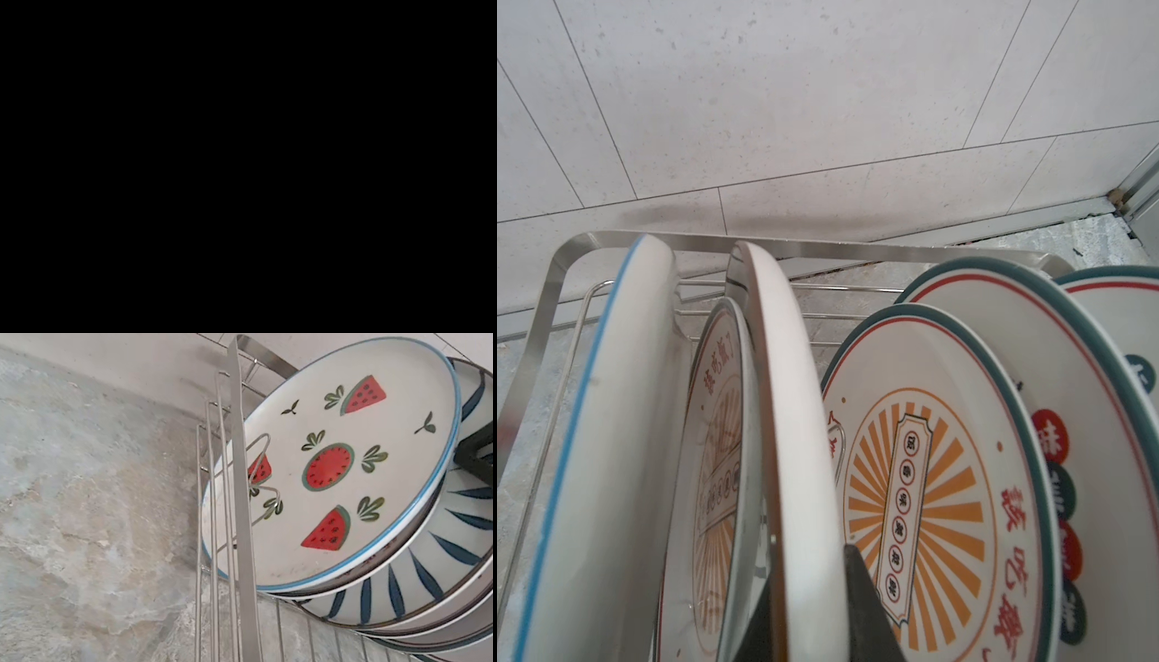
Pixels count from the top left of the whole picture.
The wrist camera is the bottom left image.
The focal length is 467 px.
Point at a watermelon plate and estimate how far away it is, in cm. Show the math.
Position in the image: (331, 462)
Edges: (307, 487), (349, 445)
Size in the image = sqrt((349 - 307)^2 + (487 - 445)^2) = 59 px
Actual size: about 3.9 cm
Depth = focal length * actual size / size in the image = 467 * 3.9 / 59 = 30.9 cm
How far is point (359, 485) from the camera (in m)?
0.300
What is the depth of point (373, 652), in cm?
43.8
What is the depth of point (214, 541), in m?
0.355
